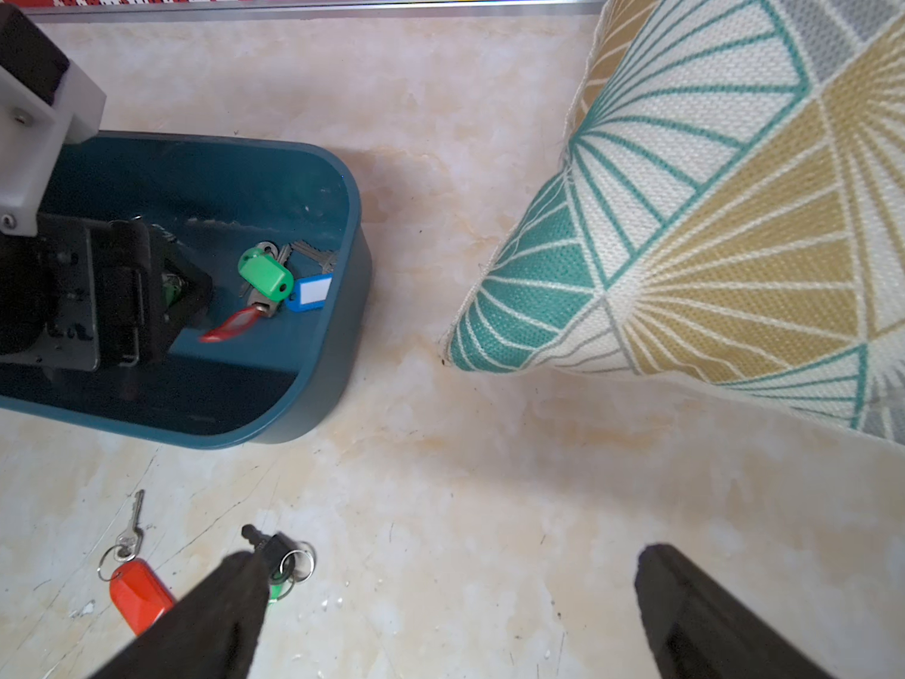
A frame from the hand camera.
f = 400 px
To reach the green-tagged key seen at (x=259, y=269) from the image centre, should the gripper move away from or towards the image's right edge?
=> away from
After a horizontal flip of this frame, like a selfie preview, where would the red tag seen at (x=139, y=595) appear: right or left?
=> right
If a level laser beam moves downward across the image from its top, which of the green-tagged key seen at (x=259, y=269) or the red tag seen at (x=139, y=595) does it cross first?
=> the green-tagged key
